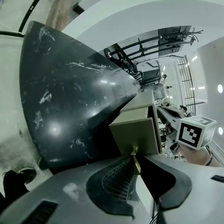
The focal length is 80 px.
1. Which has the lower depth value, point [105, 47] or point [149, 80]?
point [105, 47]
2. Work out how far point [152, 71] is from the camera's viewpoint. Measure in m.
about 2.36 m
3. What's the distance to point [201, 156] from the camera position (m)?
about 0.11 m
4. Point [149, 86] vs point [110, 52]: is the first one nearer the camera? Write 1 for yes and 0 for no.
0
5. the depth at point [203, 120] (m)?
about 0.11 m
6. dist point [201, 156] to point [149, 86] (m)?
about 2.72 m
